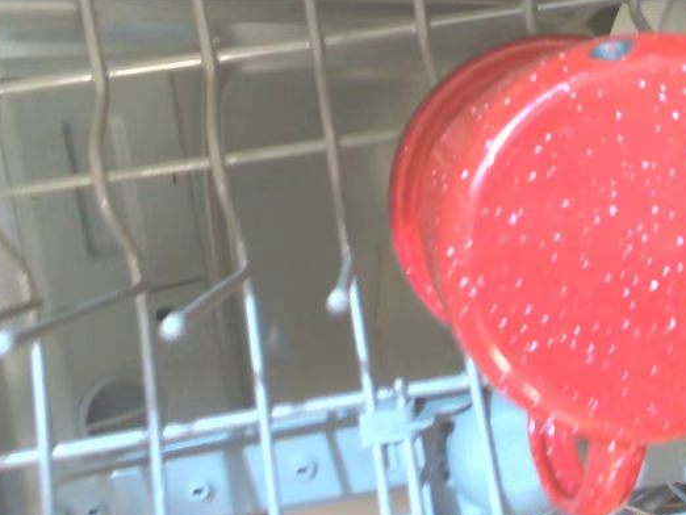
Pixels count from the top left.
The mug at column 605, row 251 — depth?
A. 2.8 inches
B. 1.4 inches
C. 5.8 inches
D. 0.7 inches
C. 5.8 inches
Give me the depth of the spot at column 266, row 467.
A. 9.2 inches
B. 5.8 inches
A. 9.2 inches
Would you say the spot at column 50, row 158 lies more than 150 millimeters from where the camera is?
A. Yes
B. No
A. Yes
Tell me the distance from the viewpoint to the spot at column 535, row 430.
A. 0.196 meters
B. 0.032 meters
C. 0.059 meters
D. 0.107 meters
A. 0.196 meters
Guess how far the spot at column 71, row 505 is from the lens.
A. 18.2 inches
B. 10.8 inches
B. 10.8 inches
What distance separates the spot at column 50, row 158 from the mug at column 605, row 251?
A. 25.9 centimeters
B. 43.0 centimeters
A. 25.9 centimeters
